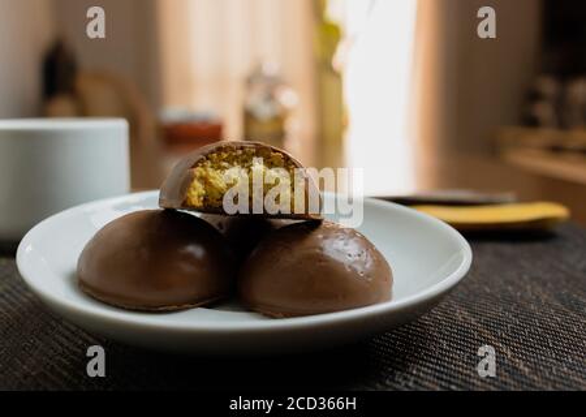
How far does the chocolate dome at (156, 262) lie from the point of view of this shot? ~342 millimetres
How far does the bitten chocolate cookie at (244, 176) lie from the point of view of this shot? ~361 millimetres
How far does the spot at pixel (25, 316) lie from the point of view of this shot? ~380 millimetres
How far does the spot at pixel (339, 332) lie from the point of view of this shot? ~306 millimetres
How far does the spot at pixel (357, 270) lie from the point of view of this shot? ~342 millimetres
